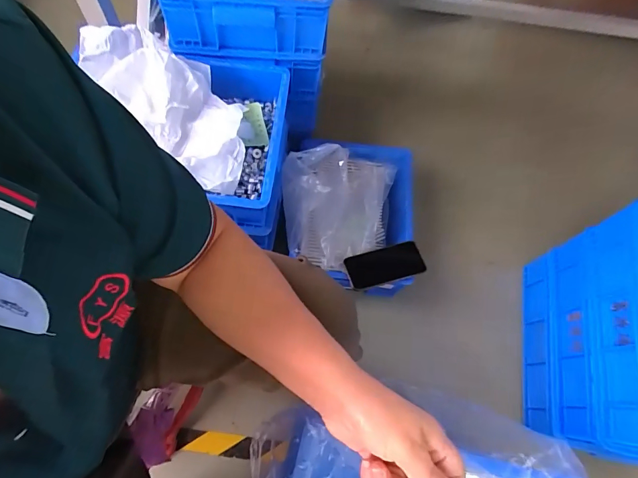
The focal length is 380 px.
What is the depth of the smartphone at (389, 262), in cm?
78.5
